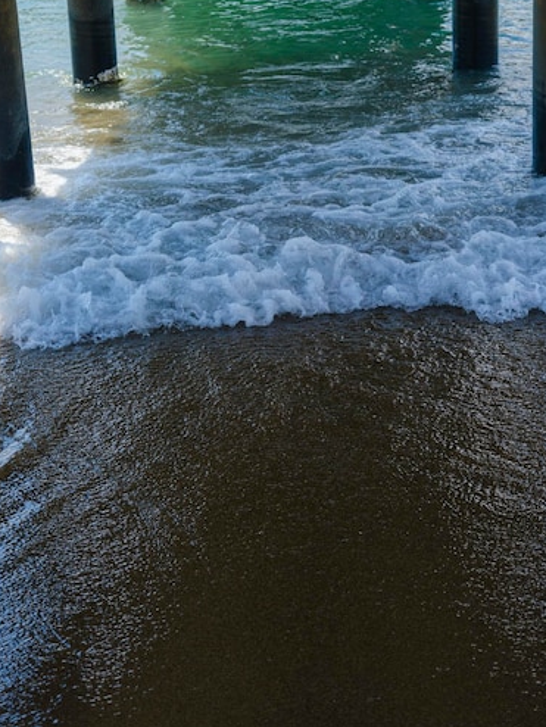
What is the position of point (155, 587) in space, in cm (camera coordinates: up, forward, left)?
(-67, 366, 35)

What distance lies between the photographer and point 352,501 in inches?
160

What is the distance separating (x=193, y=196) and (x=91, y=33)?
11.9 feet

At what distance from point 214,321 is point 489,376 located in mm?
1352

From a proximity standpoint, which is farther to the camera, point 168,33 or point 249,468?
point 168,33

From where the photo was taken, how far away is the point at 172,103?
9.88 m

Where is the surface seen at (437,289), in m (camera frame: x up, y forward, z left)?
(0.35, 5.78, -0.77)

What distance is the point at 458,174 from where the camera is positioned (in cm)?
761

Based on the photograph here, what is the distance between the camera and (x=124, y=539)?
12.9 ft

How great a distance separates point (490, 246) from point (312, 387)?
179cm

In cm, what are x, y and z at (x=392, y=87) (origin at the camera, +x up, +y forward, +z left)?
(224, 998, -97)

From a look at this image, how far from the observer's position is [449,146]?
27.1 feet

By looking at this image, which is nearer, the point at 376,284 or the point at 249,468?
the point at 249,468

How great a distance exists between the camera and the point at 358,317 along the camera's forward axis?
18.4 ft

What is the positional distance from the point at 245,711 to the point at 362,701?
297 millimetres

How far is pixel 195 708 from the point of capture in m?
3.12

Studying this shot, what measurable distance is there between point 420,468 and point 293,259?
2136 mm

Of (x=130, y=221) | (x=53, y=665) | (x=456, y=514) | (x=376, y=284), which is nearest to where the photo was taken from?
(x=53, y=665)

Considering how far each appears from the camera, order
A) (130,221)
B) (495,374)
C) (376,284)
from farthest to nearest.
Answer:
(130,221) → (376,284) → (495,374)

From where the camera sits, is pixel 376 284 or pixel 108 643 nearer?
pixel 108 643

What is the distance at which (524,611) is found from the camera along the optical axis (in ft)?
11.4

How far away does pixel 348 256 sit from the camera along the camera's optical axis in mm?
6143

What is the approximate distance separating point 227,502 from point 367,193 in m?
3.62
